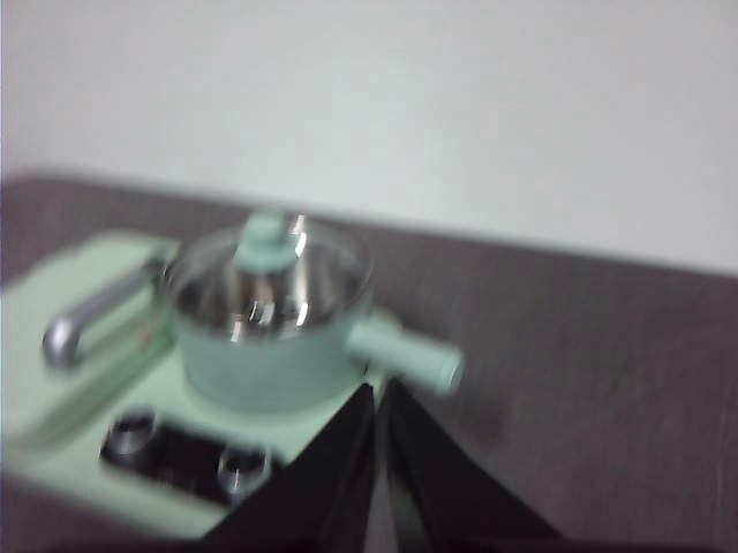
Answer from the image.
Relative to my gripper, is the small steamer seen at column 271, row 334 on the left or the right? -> The answer is left.
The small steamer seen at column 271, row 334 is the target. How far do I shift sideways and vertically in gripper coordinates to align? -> Go 71 mm left and 89 mm down.
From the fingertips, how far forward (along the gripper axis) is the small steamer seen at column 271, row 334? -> Still 202 mm.
